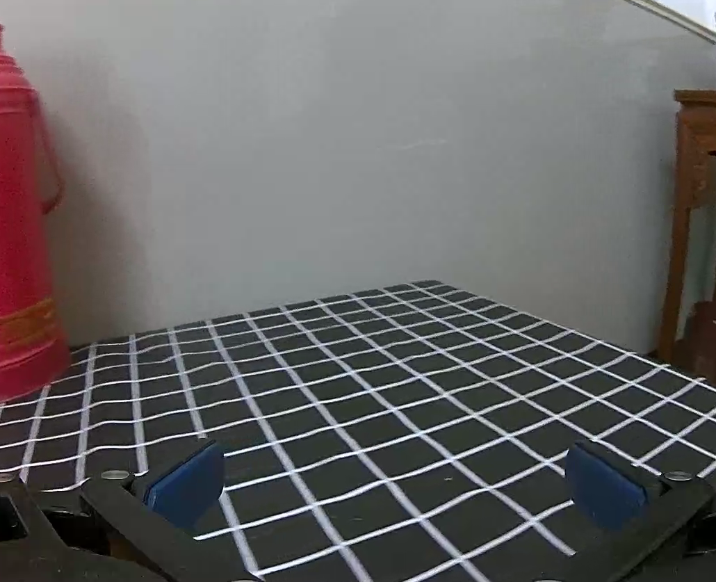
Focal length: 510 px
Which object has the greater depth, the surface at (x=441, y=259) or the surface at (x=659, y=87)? the surface at (x=659, y=87)
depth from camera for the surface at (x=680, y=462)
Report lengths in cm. 26.7 centimeters
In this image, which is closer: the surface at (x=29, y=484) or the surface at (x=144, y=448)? the surface at (x=29, y=484)
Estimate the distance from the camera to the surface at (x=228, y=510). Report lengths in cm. 26.7 centimeters
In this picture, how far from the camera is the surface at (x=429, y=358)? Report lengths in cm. 46.7 centimeters
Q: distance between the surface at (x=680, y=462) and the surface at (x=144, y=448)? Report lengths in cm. 35.6 centimeters
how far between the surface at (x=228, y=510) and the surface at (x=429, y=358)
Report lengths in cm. 25.1 centimeters
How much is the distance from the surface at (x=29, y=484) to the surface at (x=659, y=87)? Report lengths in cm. 119.6 centimeters
